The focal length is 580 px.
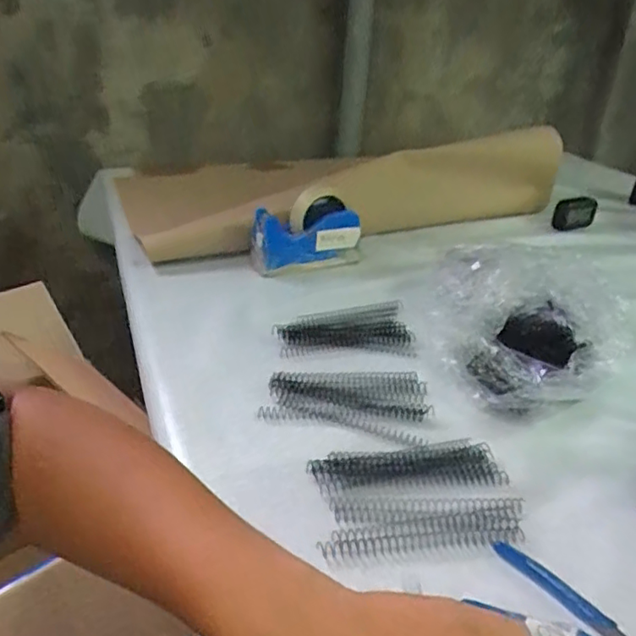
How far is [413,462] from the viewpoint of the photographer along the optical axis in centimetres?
51.8

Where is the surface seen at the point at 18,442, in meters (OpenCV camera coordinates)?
(-0.147, 0.061, 0.284)

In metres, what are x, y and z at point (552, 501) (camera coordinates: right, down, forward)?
(0.201, 0.158, 0.497)

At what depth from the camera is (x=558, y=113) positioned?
1656 mm

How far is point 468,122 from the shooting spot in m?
1.588

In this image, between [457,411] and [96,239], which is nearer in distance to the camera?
[457,411]

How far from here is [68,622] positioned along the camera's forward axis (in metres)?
0.538

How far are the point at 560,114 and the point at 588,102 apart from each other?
79 mm

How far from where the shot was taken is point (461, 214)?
1.030m

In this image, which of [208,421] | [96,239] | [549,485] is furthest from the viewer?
[96,239]

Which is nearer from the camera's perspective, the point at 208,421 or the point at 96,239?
the point at 208,421

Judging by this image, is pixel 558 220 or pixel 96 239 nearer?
pixel 558 220

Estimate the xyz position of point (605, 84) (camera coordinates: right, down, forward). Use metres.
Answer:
(0.804, -0.653, 1.625)

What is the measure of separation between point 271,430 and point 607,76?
1558 mm

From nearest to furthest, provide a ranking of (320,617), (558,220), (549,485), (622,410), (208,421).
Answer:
(320,617) → (549,485) → (208,421) → (622,410) → (558,220)

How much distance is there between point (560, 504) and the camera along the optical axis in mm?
497

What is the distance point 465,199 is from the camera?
1013 millimetres

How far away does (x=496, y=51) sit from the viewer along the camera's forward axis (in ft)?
4.888

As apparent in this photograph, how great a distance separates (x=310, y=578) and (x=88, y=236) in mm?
1218

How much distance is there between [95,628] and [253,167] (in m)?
1.018

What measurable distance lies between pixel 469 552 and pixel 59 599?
38.0 cm

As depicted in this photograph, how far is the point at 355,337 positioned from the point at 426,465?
220 millimetres

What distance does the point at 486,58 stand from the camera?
149.1cm
